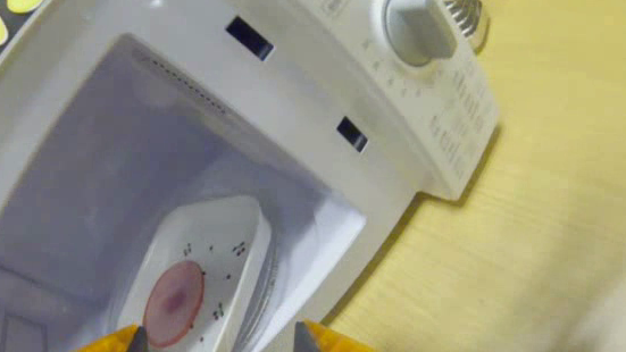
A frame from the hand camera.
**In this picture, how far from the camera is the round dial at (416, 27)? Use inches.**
Approximately 6.1 inches.

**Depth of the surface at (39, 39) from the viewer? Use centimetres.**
Maybe 9.8 centimetres.

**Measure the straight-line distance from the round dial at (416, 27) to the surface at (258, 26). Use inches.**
Close to 2.9 inches.

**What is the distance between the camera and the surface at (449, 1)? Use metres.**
It's about 0.327 metres away.

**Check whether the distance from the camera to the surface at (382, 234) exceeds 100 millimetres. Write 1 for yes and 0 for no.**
1

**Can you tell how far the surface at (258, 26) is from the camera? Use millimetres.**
Depth: 147 millimetres.

